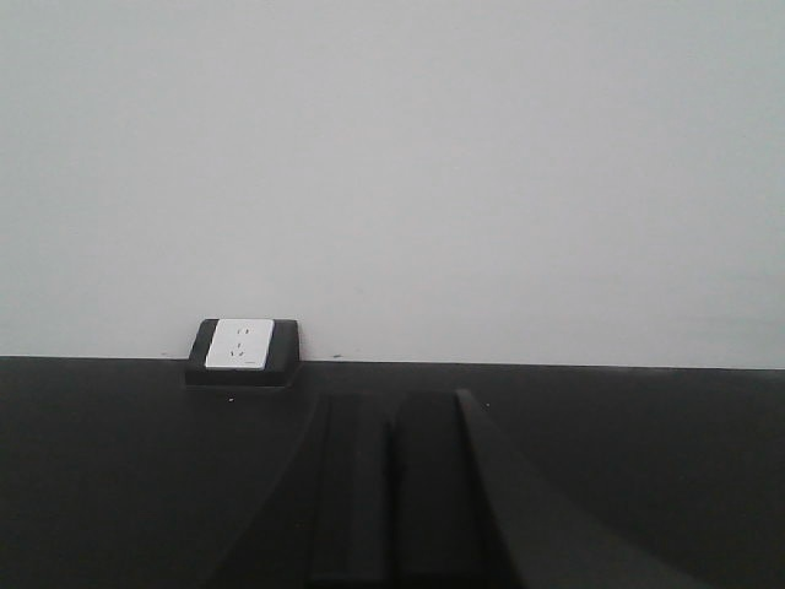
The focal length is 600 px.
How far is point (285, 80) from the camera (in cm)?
80.8
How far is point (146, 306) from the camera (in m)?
0.914
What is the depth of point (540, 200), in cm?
82.5
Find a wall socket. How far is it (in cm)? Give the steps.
Position in the image: (241, 340)
Endpoints: (210, 344), (269, 344)
Span in the image = 269 - 210 = 59 px
Physical span ~ 8.5 cm
Distance from the camera = focal length * physical span / span in the image = 600 * 8.5 / 59 = 86.4 cm
